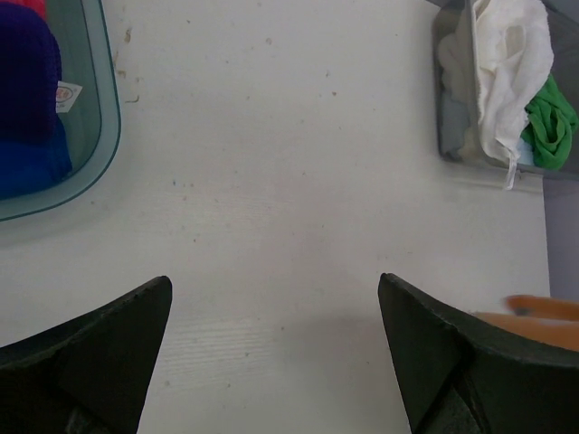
Distance from the fingertips to the blue towel at (33,167): 22.4 centimetres.
